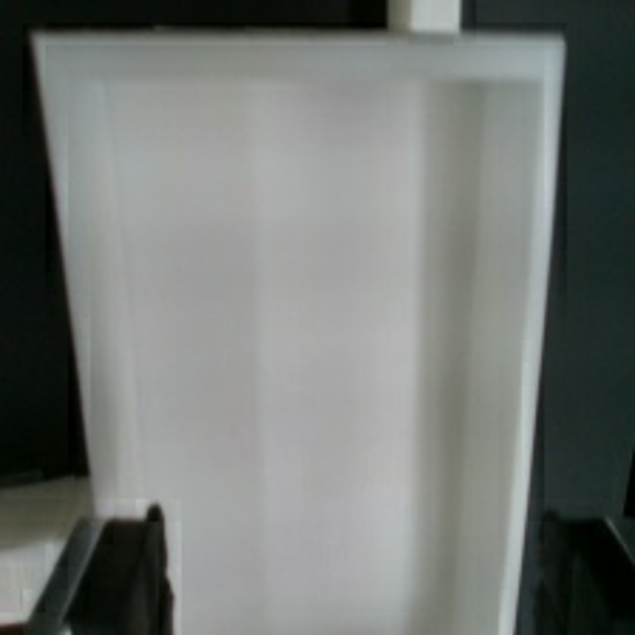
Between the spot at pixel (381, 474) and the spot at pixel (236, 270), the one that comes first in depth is the spot at pixel (236, 270).
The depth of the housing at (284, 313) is 218 millimeters.
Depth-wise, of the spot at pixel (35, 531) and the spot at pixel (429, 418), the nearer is the spot at pixel (35, 531).
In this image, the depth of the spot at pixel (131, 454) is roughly 217 millimeters.
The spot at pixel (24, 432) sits 206 millimeters from the camera.
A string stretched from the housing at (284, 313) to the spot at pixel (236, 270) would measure 26 millimeters.
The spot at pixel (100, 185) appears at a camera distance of 192 millimeters.
